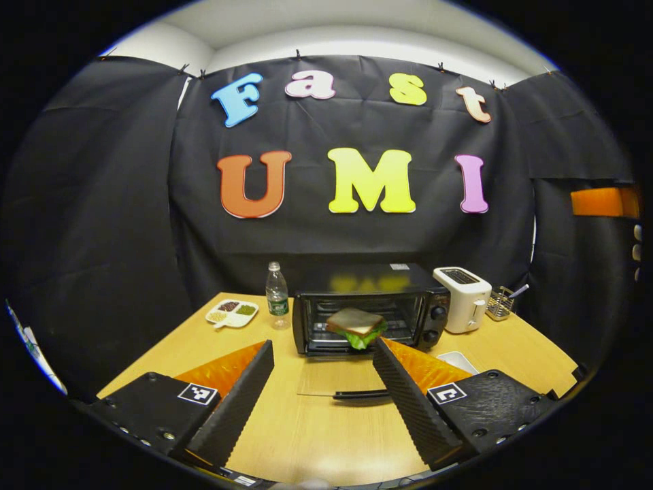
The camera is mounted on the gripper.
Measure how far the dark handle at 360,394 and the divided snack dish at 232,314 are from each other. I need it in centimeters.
The direct distance between the dark handle at 360,394 and the divided snack dish at 232,314 works out to 46.0 cm.
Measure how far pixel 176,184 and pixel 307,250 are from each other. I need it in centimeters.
The direct distance between pixel 176,184 and pixel 307,250 works out to 63.7 cm.
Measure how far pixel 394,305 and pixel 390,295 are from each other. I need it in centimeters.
The direct distance between pixel 394,305 and pixel 390,295 works out to 23.4 cm.
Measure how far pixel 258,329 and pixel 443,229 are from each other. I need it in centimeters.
The direct distance between pixel 258,329 and pixel 443,229 works out to 77.7 cm.
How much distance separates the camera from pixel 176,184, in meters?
Pixel 176,184 is at a depth of 0.708 m.
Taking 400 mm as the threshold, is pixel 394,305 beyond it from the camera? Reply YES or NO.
YES
